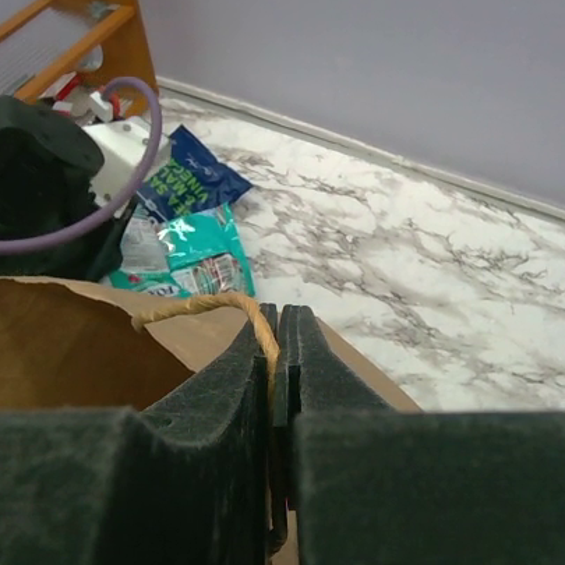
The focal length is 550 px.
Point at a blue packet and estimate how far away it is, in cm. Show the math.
Position in the image: (194, 182)
Opposite edges: (160, 220), (214, 157)
Size in the image = √((214 − 160)² + (220 − 157)²) = 83 px
Physical size ≈ 10.6 cm
Depth = focal length × physical size / size in the image = 550 × 10.6 / 83 = 70.2 cm
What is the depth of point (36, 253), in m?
0.374
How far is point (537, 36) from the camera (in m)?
0.586
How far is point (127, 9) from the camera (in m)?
0.745
